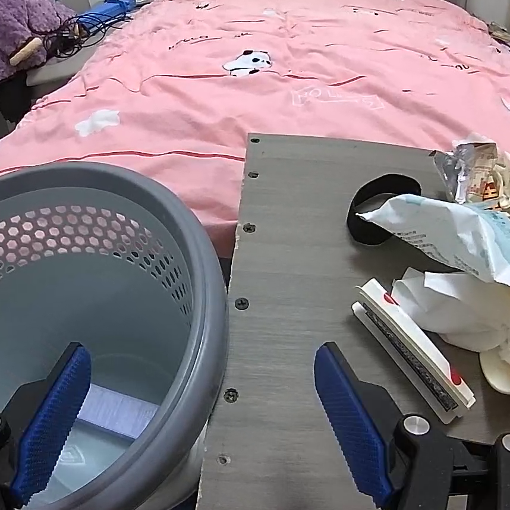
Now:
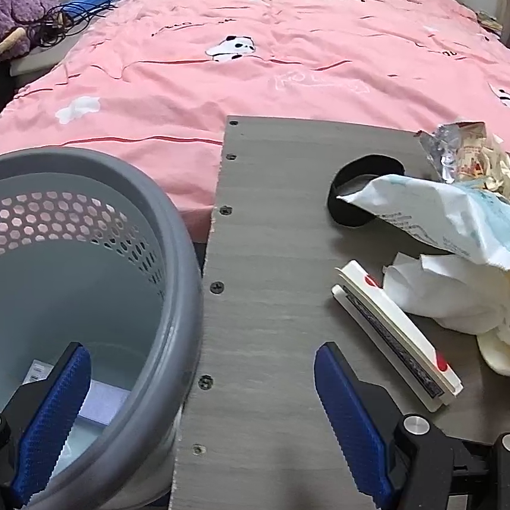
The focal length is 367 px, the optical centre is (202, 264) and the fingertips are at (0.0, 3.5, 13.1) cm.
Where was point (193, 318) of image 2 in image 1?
[220, 332]
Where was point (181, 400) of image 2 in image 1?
[208, 412]
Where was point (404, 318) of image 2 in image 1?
[421, 335]
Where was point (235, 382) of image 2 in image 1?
[257, 394]
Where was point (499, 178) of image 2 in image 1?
out of view
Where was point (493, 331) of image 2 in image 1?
[495, 350]
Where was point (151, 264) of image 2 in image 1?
[175, 279]
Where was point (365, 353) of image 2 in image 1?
[382, 367]
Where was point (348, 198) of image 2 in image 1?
[366, 216]
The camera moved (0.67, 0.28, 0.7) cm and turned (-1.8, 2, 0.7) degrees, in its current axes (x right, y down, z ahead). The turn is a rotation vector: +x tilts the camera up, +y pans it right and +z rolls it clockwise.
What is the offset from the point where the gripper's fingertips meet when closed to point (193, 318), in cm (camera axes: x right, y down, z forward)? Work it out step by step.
Match in image 1: (220, 332)
Lens distortion: small
Without the rotation = (220, 332) rotated by (1.8, -2, -0.7) degrees = (208, 320)
Shift in x = 208 - 193 = 15 px
Pixels from centre = 208 - 202 = 6 px
Depth = (focal length * move right - pixels from centre * move ahead) / shift = (367 * 0.67 - 6 * 0.7) / 15 = (245.89 - 4.2) / 15 = 241.69 / 15 = 16.1 cm
Right of the camera = (x - centre x) * depth / focal length = (193 - 202) * 16.1 / 367 = -0.4 cm
Down from the camera = (y - centre y) * depth / focal length = (318 - 264) * 16.1 / 367 = 2.4 cm
From the fingertips = (right, down, depth) - fingertips = (-0.4, 2.4, 16.1) - (0.0, 3.5, 13.1) = (-0.4, -1.1, 3.0) cm
Would closing now pinch that exact spot? no
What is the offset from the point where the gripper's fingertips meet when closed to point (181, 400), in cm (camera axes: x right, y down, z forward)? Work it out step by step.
Match in image 1: (208, 412)
Lens distortion: too large to triangulate
Estimated depth: about 15.1 cm
Right of the camera: about -0.9 cm
Down from the camera: about 5.9 cm
From the fingertips = (right, down, depth) - fingertips = (-0.9, 5.9, 15.1) - (0.0, 3.5, 13.1) = (-0.9, 2.4, 2.0) cm
Would closing now pinch that exact spot? no
